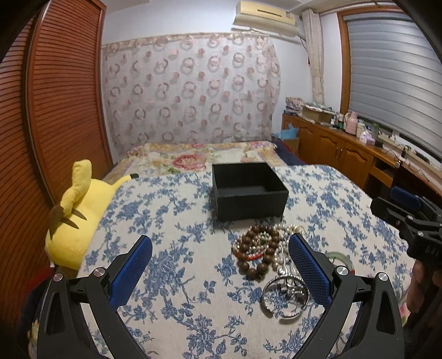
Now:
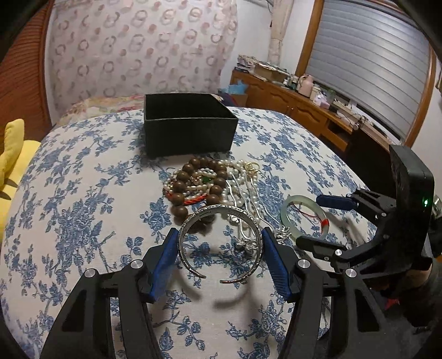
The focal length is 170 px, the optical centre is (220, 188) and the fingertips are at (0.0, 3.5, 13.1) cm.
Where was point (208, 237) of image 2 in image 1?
[262, 284]
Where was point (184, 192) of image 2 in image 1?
[247, 251]
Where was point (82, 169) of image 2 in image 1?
[163, 225]
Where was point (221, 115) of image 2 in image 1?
[276, 187]
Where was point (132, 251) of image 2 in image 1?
[207, 290]
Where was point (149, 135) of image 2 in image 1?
[220, 206]
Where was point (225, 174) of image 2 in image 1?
[278, 238]
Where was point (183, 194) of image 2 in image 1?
[246, 252]
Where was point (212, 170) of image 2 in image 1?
[268, 234]
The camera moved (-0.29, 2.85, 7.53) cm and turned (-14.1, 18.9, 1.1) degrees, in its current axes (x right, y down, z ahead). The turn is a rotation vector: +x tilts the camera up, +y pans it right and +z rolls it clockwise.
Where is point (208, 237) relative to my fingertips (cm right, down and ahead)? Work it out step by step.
In image 1: (262, 284)
Lens distortion: too large to triangulate
Depth by eye ≈ 15.6 cm
Right of the camera ≈ -1.1 cm
Down from the camera ≈ 4.7 cm
Offset = (right, down, depth) - fingertips = (-1.1, 4.7, 15.6) - (0.0, 3.5, 13.1) = (-1.1, 1.2, 2.5) cm
Between the fingers? no
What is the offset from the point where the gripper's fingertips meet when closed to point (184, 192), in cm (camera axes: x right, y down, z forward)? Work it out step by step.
In image 1: (247, 251)
Lens distortion: too large to triangulate
Depth by eye ≈ 17.9 cm
Right of the camera = (x - centre x) · depth / focal length = (184 - 220) · 17.9 / 170 = -3.8 cm
Down from the camera = (y - centre y) · depth / focal length = (192 - 188) · 17.9 / 170 = 0.4 cm
Offset = (right, down, depth) - fingertips = (-3.8, 0.4, 17.9) - (0.0, 3.5, 13.1) = (-3.8, -3.1, 4.8) cm
Between the fingers? no
